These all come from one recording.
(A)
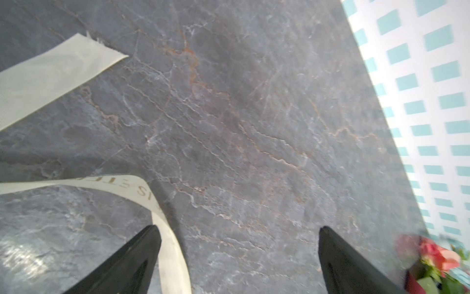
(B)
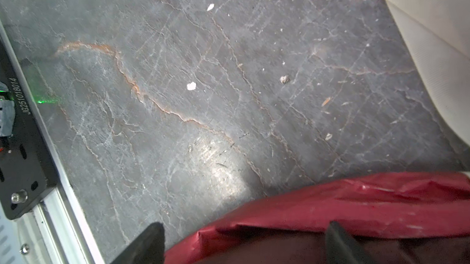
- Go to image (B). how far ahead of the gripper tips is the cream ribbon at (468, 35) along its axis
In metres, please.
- The remaining forward travel before the fingers are even with the cream ribbon at (468, 35) is 0.062 meters.
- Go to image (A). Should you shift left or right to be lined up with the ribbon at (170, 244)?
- The ribbon at (170, 244) lies to the gripper's left.
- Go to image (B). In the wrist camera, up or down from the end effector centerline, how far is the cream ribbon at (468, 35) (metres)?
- The gripper's vertical error to the cream ribbon at (468, 35), expressed in its own frame, is 0.073 meters up.
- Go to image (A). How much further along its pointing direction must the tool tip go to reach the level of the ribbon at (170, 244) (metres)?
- For the fingertips to be even with the ribbon at (170, 244), the arm must advance 0.024 meters.
